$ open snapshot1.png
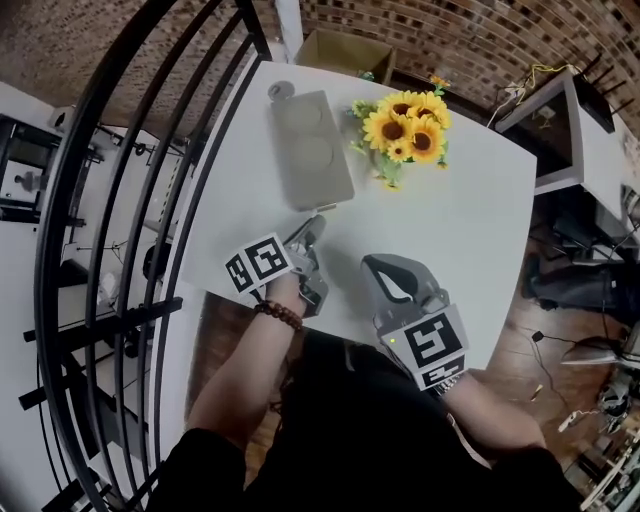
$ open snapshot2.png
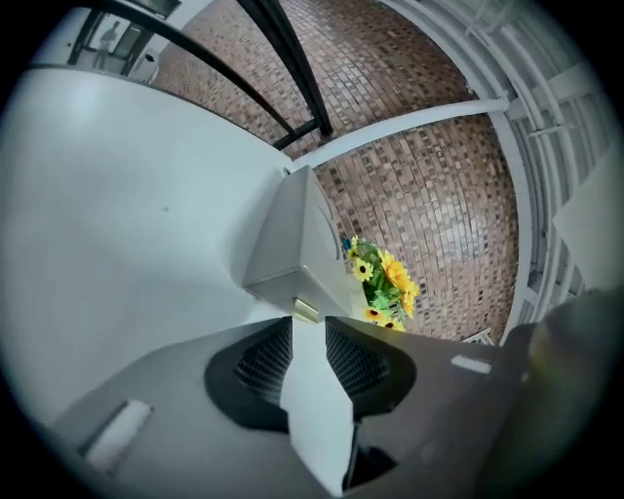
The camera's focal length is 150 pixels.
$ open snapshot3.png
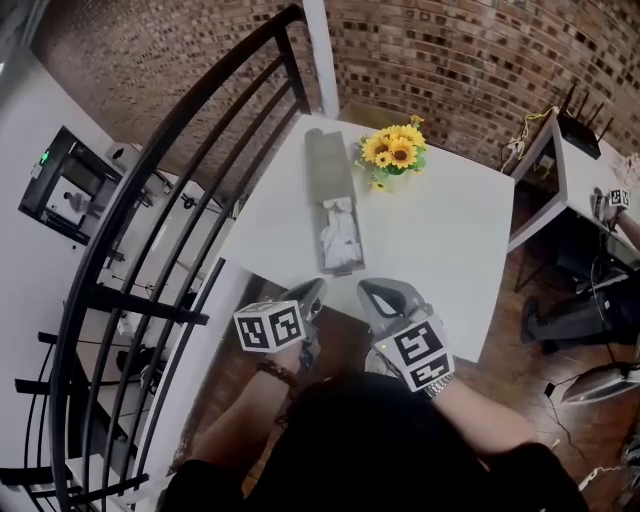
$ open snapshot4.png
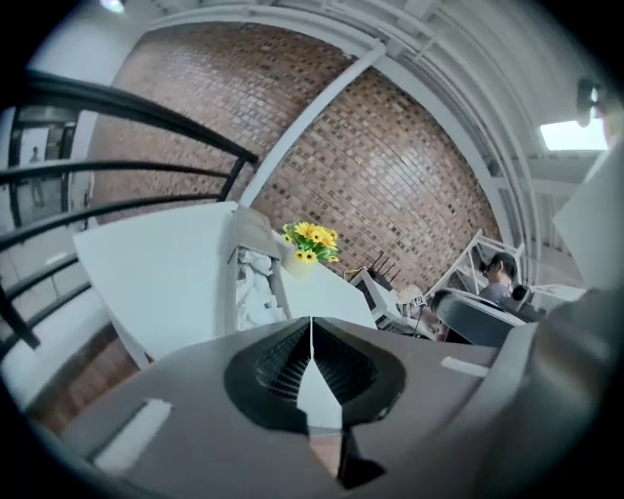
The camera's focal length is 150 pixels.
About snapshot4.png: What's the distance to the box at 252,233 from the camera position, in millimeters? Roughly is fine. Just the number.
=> 370
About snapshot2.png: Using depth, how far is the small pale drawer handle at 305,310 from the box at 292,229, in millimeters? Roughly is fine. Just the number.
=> 72
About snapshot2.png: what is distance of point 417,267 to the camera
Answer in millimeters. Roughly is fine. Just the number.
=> 1017
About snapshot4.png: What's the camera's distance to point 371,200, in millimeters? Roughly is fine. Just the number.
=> 1210
